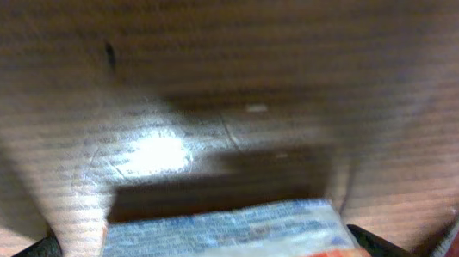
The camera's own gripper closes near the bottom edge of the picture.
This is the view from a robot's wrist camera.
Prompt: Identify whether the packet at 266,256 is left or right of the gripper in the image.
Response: right

